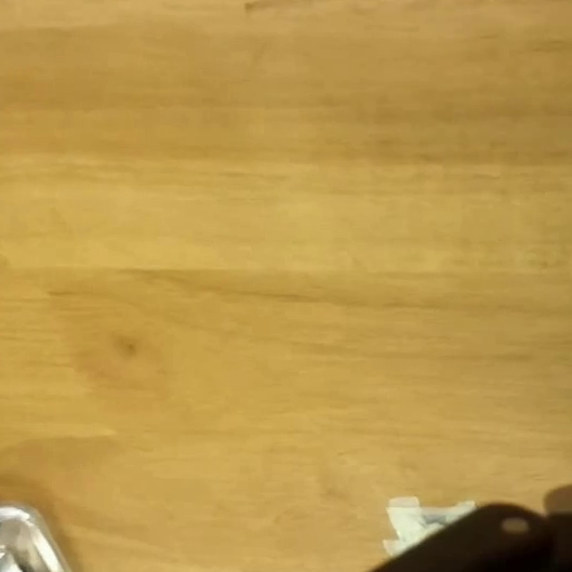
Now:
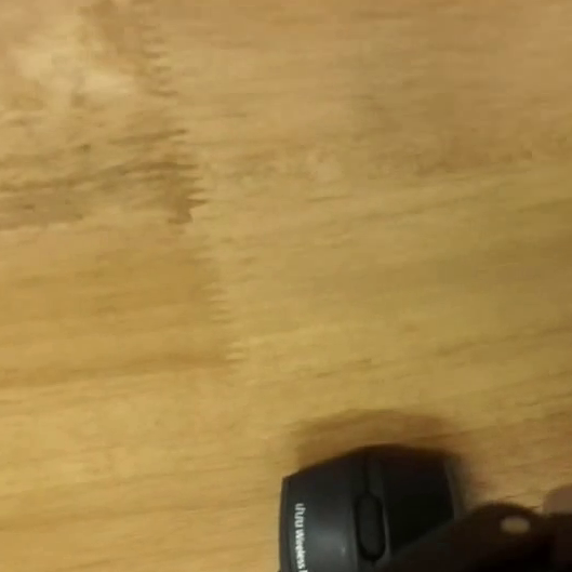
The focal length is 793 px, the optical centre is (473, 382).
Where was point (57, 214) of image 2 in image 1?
out of view
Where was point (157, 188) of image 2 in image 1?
out of view
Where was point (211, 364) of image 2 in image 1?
out of view
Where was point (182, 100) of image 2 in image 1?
out of view
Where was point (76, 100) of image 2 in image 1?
out of view
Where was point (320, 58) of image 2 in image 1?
out of view
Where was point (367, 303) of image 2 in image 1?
out of view
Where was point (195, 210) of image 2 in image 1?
out of view
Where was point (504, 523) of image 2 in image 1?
on the gripper
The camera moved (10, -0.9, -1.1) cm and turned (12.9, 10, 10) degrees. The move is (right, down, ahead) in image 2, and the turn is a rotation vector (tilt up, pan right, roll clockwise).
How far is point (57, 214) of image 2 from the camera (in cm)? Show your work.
Match in image 1: out of view, so can't triangulate
Estimated depth ≈ 22.4 cm
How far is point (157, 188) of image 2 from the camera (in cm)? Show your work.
Match in image 1: out of view, so can't triangulate
Estimated depth ≈ 22.3 cm
